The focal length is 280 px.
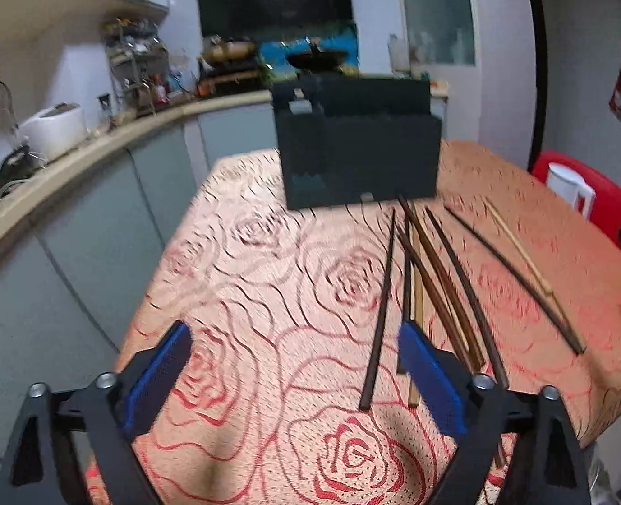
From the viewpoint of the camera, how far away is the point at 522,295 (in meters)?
0.205

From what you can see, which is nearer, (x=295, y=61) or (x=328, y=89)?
(x=328, y=89)

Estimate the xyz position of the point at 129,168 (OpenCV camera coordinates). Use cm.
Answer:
(-54.5, -25.6, 68.4)

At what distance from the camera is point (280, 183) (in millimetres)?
435

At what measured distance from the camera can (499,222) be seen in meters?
0.300

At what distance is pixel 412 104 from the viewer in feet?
1.034

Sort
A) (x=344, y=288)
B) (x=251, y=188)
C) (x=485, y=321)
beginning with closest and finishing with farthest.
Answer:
(x=485, y=321) < (x=344, y=288) < (x=251, y=188)

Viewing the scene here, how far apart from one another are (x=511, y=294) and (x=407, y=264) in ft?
0.357

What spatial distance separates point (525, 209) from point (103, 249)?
0.895 meters

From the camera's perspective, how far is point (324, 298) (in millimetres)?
229

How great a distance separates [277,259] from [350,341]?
0.388 ft

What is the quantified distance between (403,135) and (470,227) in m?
0.135

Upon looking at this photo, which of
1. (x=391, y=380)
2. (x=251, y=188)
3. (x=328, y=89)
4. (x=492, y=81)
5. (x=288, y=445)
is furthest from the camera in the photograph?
(x=492, y=81)

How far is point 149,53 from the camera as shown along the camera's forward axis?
3.309 feet

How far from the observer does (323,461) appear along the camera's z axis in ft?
0.409

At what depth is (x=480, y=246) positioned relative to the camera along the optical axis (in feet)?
0.881

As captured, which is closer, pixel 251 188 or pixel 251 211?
pixel 251 211

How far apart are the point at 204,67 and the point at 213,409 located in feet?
5.656

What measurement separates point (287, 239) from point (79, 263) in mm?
534

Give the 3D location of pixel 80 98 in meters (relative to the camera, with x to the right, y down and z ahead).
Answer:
(-0.960, -0.659, 0.733)

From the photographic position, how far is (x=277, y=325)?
210 millimetres

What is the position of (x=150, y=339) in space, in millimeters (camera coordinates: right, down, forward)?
(-134, 74, 199)

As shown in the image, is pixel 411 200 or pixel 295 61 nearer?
pixel 411 200
